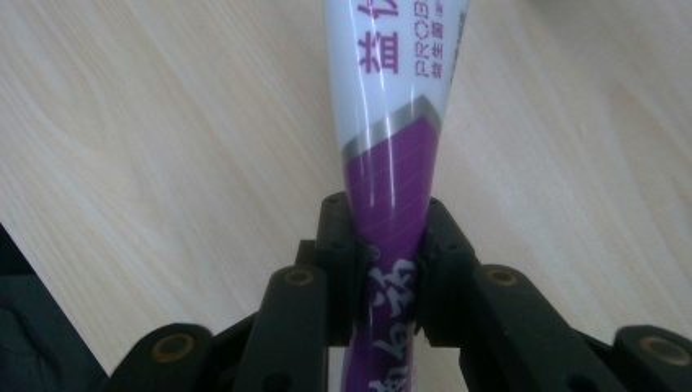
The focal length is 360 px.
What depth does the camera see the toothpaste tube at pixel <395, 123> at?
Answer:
Depth: 0.076 m.
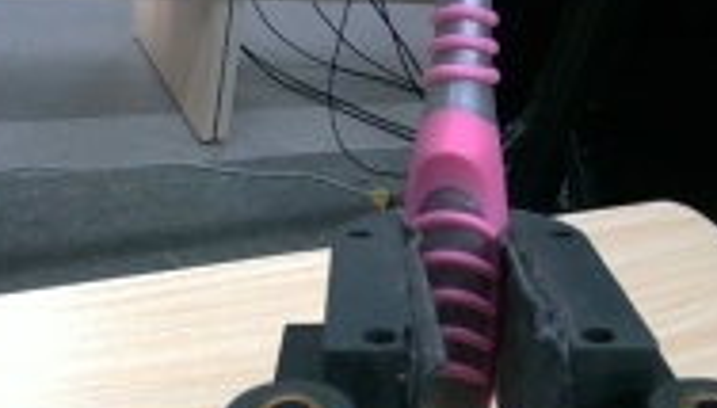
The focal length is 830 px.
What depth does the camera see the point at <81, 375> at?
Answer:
Depth: 0.368 m.
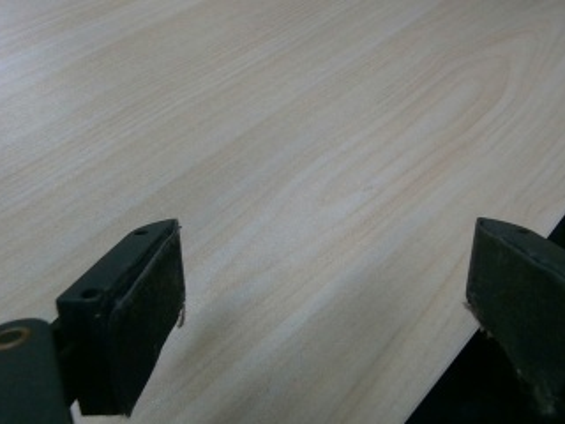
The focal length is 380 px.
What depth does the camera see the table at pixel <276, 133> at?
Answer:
Depth: 0.157 m.
